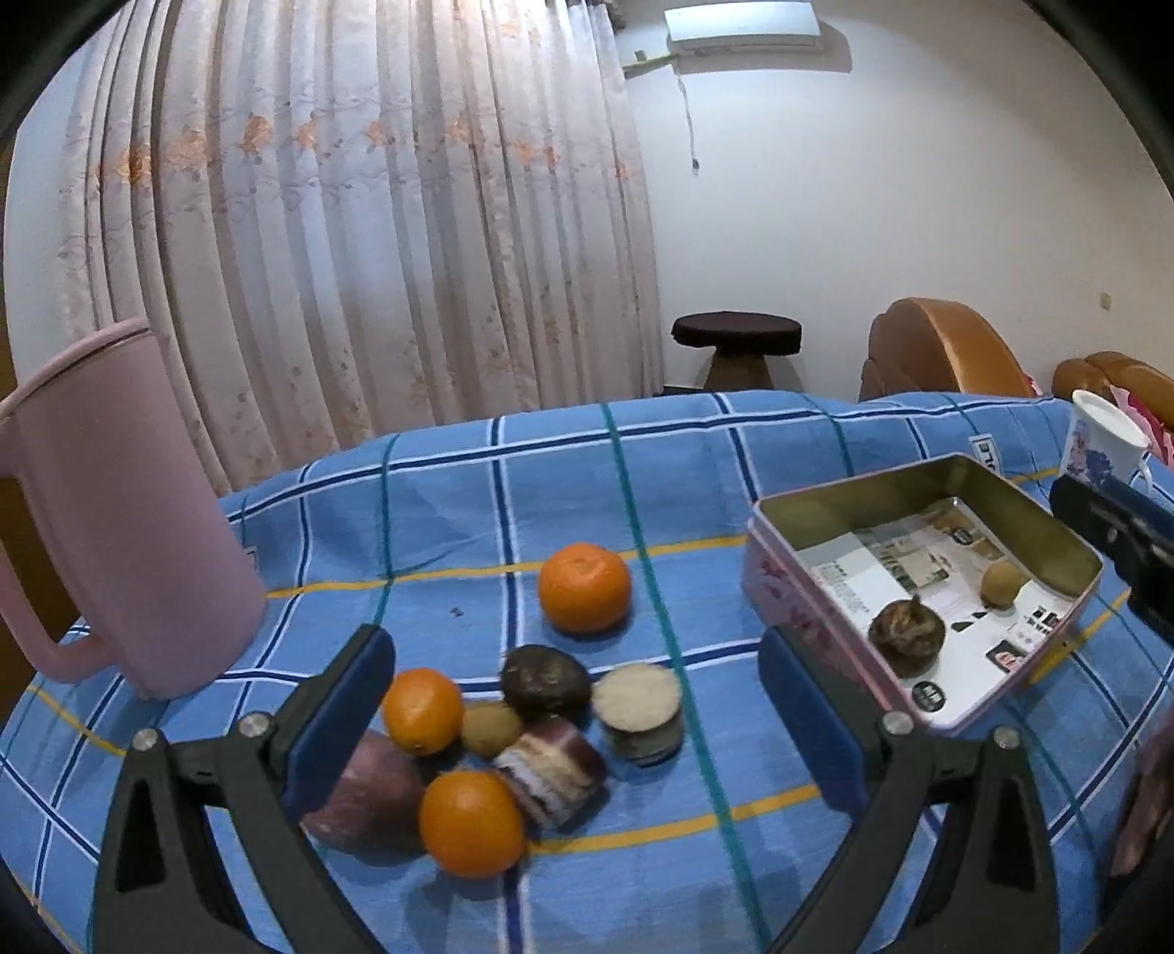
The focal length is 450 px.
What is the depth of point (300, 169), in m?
0.64
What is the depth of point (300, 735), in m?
0.06
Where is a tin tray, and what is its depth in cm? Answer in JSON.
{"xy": [880, 499], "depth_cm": 23.8}
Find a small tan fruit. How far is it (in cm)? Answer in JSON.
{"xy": [491, 729], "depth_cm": 15.4}
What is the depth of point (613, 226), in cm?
177.7
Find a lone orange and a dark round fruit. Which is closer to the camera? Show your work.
Lone orange: at (585, 587), depth ≈ 20.7 cm
Dark round fruit: at (546, 679), depth ≈ 16.9 cm
Comparison: 16.9 < 20.7
Closer to the camera: dark round fruit
